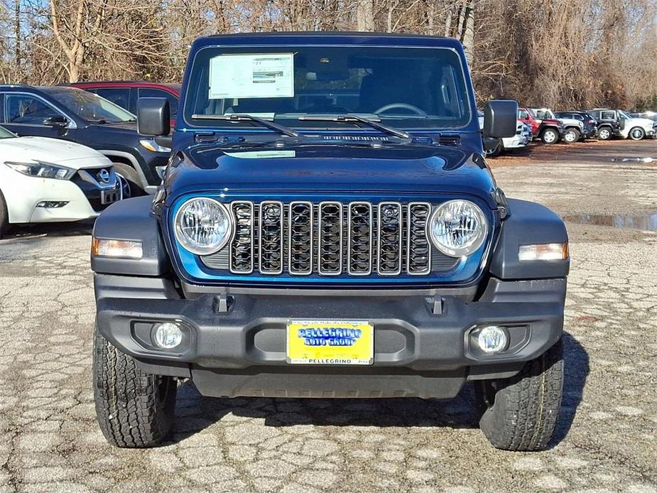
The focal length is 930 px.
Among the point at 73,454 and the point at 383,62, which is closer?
the point at 73,454

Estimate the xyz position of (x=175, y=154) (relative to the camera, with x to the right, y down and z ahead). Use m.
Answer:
(-0.77, -0.46, 4.71)

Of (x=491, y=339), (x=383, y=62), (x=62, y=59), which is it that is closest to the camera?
(x=491, y=339)

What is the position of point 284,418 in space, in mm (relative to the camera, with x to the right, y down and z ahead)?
(-225, 880, 4766)

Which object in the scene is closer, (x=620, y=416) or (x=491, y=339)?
(x=491, y=339)

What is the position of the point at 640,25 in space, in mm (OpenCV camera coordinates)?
(18656, -13238, 55781)

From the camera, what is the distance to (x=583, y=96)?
52500 millimetres

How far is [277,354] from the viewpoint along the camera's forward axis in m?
3.64

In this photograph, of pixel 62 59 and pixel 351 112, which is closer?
pixel 351 112

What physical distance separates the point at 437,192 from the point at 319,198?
489 millimetres

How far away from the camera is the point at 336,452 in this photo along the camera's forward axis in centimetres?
430

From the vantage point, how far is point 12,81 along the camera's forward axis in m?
24.6

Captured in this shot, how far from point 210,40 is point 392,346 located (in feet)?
8.07

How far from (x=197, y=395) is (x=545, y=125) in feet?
131

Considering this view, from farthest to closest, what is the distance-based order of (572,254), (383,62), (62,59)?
(62,59)
(572,254)
(383,62)

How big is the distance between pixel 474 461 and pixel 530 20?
43.7m

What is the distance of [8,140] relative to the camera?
1046 centimetres

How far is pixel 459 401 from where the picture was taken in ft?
16.6

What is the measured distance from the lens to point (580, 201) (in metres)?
15.8

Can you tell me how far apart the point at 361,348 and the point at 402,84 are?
2090mm

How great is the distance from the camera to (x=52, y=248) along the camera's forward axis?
9.68 meters

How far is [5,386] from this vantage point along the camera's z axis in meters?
5.21

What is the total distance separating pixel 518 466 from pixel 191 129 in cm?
241
